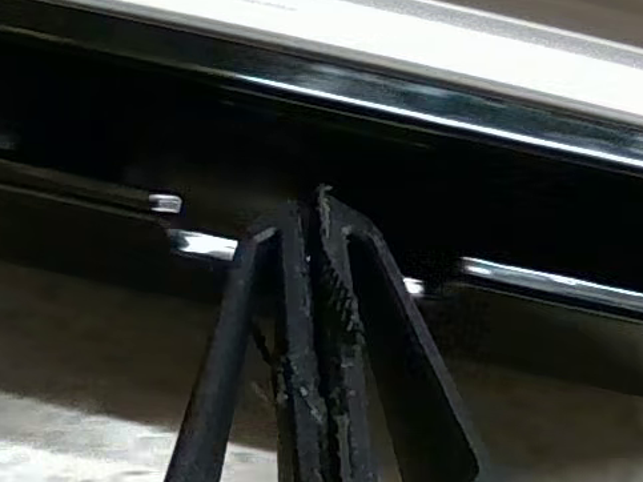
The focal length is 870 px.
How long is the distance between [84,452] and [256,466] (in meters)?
0.034

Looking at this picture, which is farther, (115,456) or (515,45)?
(115,456)

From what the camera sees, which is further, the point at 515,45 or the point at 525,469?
the point at 525,469

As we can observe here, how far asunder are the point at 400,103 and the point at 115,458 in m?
0.089

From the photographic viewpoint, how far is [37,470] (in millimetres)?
161

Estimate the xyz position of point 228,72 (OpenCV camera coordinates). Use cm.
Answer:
(-1.3, -2.4, 12.3)

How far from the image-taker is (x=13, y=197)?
0.130 meters

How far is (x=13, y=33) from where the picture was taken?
120 millimetres

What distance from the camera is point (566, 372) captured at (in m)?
0.168

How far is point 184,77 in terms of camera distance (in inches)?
4.83

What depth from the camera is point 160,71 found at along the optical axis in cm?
12.2

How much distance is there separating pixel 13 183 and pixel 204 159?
3.1 centimetres

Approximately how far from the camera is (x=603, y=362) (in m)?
0.159

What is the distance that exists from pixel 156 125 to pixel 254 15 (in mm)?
23

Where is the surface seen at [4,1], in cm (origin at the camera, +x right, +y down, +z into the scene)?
(-4.5, -3.4, 12.1)

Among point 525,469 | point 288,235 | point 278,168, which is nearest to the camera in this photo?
point 288,235

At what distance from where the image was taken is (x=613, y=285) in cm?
15.0

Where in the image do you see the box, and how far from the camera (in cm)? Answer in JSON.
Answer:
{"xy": [309, 51], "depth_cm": 12.7}
